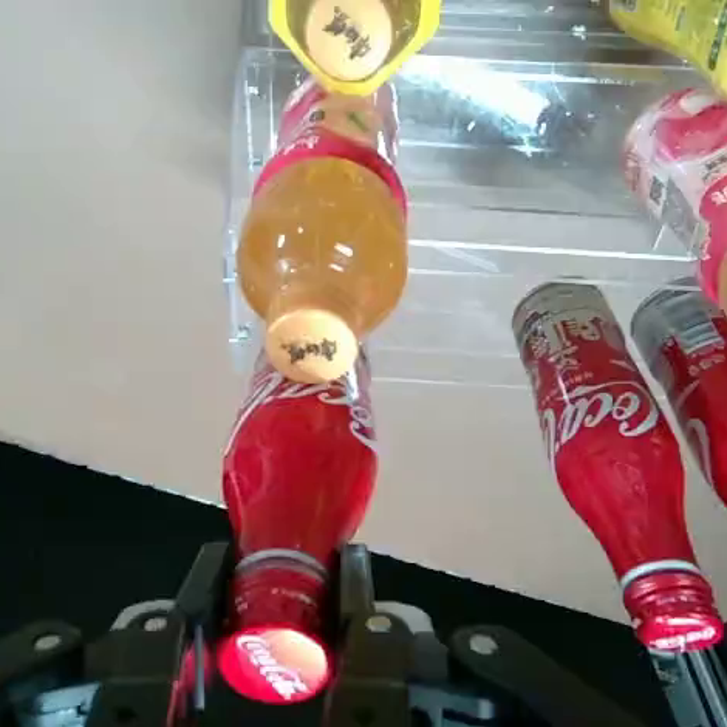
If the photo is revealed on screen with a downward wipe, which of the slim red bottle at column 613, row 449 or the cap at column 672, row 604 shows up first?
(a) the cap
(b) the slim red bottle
(b)

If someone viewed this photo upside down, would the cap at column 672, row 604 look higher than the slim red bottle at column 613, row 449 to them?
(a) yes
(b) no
(a)

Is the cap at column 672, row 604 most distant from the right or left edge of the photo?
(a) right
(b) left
(b)

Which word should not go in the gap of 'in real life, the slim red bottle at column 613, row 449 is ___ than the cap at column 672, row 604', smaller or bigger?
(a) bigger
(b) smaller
(b)

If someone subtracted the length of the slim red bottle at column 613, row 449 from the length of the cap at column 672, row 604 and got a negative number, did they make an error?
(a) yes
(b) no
(b)

